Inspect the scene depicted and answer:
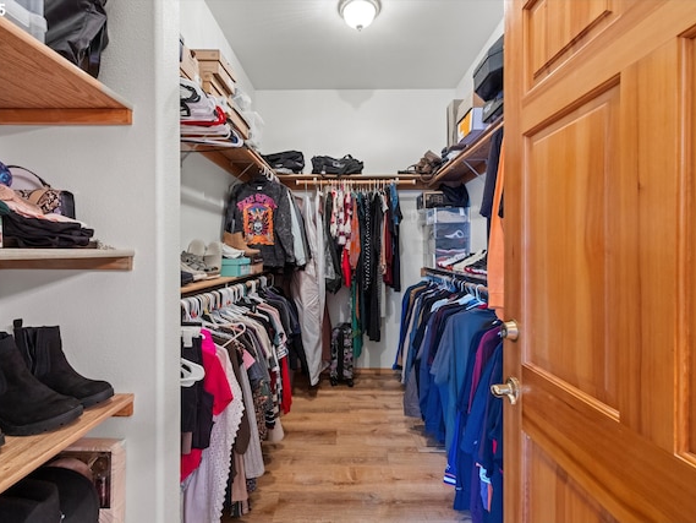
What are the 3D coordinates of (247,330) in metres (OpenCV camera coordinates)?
(-0.49, 0.33, 1.57)

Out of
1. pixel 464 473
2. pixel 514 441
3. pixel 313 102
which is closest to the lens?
pixel 514 441

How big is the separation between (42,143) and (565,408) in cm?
146

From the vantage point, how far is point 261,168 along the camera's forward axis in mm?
2406

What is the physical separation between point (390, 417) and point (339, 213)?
66.0 inches

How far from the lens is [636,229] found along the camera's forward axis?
0.54 metres

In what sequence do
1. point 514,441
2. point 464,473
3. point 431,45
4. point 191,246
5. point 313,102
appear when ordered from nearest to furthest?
point 514,441 → point 464,473 → point 191,246 → point 431,45 → point 313,102

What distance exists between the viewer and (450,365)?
1.54m

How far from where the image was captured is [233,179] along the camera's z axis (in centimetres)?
255

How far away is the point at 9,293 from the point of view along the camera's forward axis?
2.89 ft

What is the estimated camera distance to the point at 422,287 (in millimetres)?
2641

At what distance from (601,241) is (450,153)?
1.87 m

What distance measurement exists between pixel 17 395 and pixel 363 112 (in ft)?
10.6

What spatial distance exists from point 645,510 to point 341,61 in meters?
3.07

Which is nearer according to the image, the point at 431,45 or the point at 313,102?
the point at 431,45

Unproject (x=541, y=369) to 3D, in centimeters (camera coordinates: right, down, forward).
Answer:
(46, 25, 78)

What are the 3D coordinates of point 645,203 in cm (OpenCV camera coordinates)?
(47, -9, 52)

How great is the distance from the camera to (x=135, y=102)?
0.88m

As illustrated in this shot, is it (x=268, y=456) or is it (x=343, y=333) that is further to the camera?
(x=343, y=333)

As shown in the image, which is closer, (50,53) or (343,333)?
(50,53)

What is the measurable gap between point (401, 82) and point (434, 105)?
16.2 inches

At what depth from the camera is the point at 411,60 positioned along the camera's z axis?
2.73 metres

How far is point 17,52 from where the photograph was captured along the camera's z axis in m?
0.62
